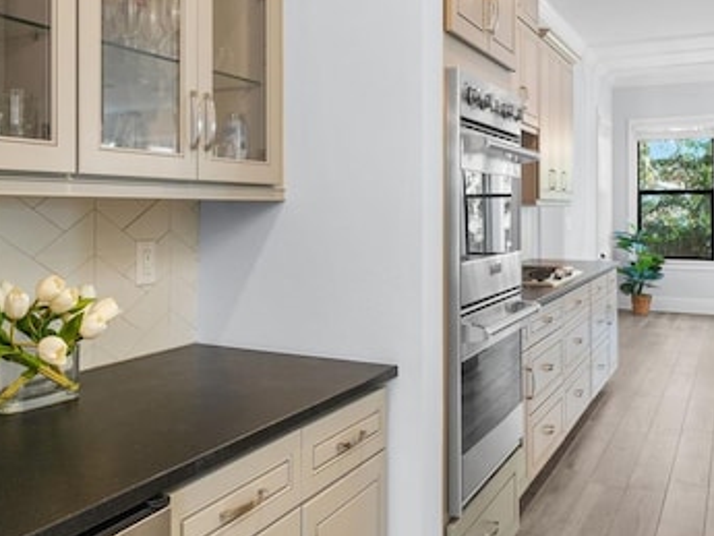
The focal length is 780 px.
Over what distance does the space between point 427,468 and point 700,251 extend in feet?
27.9

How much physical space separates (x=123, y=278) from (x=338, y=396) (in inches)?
25.8

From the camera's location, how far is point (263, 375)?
1953 mm

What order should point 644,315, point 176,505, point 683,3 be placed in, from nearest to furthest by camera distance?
point 176,505
point 683,3
point 644,315

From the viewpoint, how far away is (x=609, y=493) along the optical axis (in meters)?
3.78

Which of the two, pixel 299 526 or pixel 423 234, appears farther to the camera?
pixel 423 234

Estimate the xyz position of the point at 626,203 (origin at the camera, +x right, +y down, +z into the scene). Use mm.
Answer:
(3245, -795, 9861)

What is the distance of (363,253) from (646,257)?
8.08m

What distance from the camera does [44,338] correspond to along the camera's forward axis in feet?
5.11

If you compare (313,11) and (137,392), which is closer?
(137,392)

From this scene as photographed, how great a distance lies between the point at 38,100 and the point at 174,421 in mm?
667

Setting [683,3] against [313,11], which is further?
[683,3]

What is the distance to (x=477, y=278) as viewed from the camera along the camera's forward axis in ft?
7.83

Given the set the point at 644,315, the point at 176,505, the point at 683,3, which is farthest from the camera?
the point at 644,315

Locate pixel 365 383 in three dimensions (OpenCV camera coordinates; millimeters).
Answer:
(16, 277, 1918)

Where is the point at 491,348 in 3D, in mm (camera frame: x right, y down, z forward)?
(424, 255, 2578)

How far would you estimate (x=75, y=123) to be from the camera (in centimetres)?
144

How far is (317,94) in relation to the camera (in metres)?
2.11

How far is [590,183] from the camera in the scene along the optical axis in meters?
7.85

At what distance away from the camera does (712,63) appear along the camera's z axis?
856 centimetres

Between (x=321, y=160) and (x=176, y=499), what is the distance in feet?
3.57

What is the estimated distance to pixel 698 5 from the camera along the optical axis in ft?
21.5

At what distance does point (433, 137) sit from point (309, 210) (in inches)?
15.2
